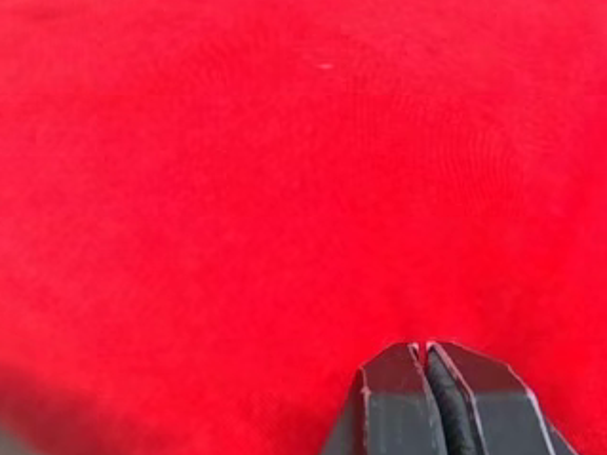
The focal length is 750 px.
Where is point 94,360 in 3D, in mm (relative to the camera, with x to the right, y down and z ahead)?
(-26, 17, 93)

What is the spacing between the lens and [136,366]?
0.09 meters

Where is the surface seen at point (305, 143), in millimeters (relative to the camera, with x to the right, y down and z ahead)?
(0, -13, 118)

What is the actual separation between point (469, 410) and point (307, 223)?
46 millimetres

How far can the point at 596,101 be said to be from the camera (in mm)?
126

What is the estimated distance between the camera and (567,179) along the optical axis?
0.12m

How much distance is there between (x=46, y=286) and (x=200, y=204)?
0.082 ft

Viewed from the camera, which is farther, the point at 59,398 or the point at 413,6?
the point at 413,6

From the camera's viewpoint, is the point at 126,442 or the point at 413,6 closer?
the point at 126,442

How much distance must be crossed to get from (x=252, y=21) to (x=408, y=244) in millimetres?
49

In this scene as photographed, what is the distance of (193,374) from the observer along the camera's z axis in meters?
0.09

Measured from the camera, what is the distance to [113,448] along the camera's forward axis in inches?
3.45

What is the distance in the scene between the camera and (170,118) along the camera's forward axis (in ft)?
0.40

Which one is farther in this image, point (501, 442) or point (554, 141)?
point (554, 141)

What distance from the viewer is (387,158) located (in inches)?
4.57

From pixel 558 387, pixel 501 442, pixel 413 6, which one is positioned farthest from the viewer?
pixel 413 6

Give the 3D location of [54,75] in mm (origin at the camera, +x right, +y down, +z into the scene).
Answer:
(-41, -25, 130)

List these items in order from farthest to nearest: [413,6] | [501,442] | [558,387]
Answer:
[413,6] > [558,387] > [501,442]

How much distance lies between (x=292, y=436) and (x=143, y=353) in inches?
0.86

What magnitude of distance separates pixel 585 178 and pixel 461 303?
31mm

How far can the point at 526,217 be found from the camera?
4.36 inches

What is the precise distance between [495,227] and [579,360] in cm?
2.4

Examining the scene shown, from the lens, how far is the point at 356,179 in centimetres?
11.5
